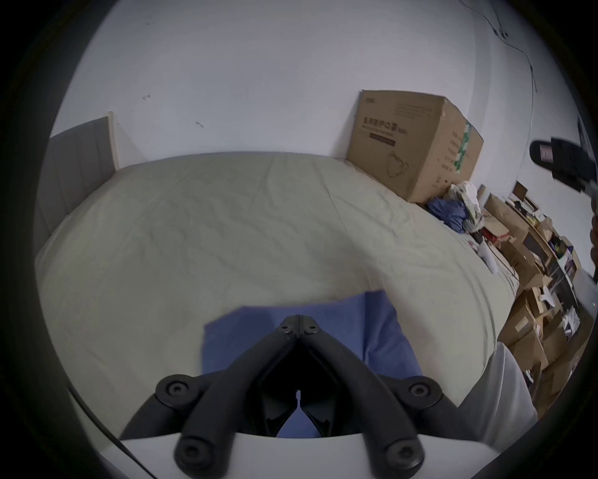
Input: What's the camera depth reading for the spot at <392, 294>?
Output: 255 mm
Input: Camera-wise, the spot at <221, 314> or the spot at <425, 135>, which is closer?
Output: the spot at <221, 314>
Input: Depth to the spot at <180, 217>, please.
Output: 325 mm
Input: Okay, the spot at <281, 335> versus the spot at <339, 213>: which one's closer to the camera?
Output: the spot at <281, 335>
Input: Check: the spot at <324, 297> nearer than 110 mm to camera? (Y/N)
Output: N
